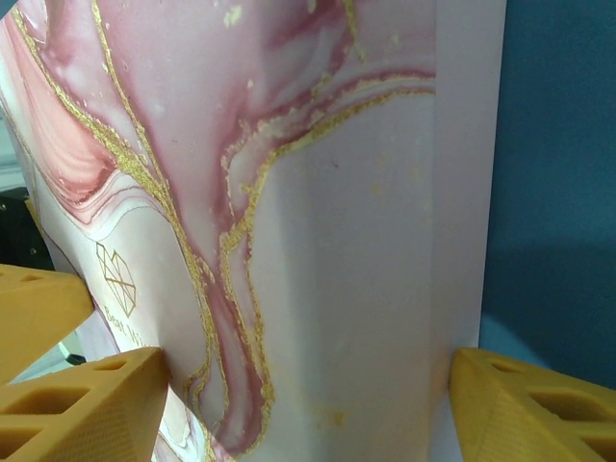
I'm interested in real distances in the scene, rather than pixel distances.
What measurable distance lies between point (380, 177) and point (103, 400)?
0.203ft

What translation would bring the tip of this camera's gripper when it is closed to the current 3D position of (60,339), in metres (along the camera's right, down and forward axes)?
(-0.081, 0.002, 0.029)

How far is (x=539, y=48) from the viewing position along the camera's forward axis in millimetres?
78

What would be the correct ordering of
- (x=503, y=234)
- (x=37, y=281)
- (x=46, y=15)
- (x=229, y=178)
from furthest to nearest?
(x=37, y=281) → (x=503, y=234) → (x=46, y=15) → (x=229, y=178)

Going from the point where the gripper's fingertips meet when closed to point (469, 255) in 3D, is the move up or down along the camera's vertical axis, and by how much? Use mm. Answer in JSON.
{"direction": "up", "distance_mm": 28}

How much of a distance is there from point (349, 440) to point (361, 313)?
2.5 centimetres

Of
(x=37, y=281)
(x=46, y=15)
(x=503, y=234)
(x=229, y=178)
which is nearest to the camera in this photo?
(x=229, y=178)

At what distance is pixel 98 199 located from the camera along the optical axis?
0.299 ft

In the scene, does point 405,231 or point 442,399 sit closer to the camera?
point 405,231

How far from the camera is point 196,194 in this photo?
0.059 meters

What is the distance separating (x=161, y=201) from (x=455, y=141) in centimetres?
5.4

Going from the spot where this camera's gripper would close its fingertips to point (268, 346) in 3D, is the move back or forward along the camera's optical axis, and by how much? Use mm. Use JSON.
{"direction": "back", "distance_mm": 33}

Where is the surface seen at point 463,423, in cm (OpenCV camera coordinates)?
(3.6, 4.5, 8.6)

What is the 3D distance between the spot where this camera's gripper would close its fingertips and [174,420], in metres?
0.041

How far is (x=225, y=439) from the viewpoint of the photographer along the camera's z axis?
0.081 meters

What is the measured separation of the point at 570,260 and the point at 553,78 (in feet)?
0.132

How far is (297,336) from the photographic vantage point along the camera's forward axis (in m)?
0.057

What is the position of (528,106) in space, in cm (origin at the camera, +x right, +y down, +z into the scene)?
(4.9, -2.7, 8.3)

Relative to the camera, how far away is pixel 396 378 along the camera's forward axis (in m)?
0.072

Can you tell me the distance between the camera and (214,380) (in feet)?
0.253

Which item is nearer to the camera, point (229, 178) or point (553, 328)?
point (229, 178)

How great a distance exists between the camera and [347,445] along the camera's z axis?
66 millimetres

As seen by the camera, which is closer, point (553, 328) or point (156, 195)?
point (156, 195)

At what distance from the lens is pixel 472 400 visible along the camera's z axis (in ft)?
0.269

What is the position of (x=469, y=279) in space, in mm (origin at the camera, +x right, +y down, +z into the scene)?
(38, 12, 88)

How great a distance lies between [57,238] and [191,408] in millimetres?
88

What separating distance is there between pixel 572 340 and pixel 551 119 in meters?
0.052
